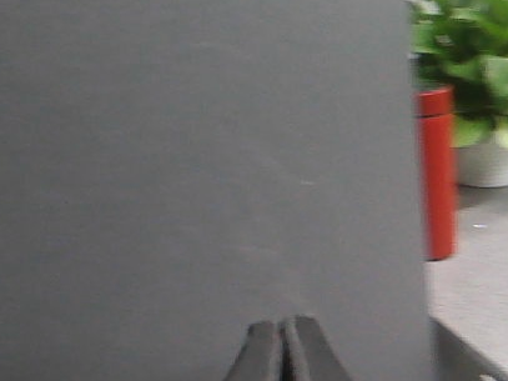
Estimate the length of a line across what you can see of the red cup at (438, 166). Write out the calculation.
Real size ≈ 22.8 cm
Edge pixels: (434, 89), (444, 259)
Size in the image = √((444 - 434)² + (259 - 89)²) = 170 px
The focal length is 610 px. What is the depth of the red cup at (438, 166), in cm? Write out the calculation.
Depth = focal length · real size / size in the image = 610 · 22.8 / 170 = 81.8 cm
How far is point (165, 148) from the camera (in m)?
0.319
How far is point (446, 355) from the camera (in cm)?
69.3
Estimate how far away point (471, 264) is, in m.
0.791
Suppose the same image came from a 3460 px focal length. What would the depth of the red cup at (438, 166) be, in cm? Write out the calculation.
Depth = focal length · real size / size in the image = 3460 · 22.8 / 170 = 464.0 cm
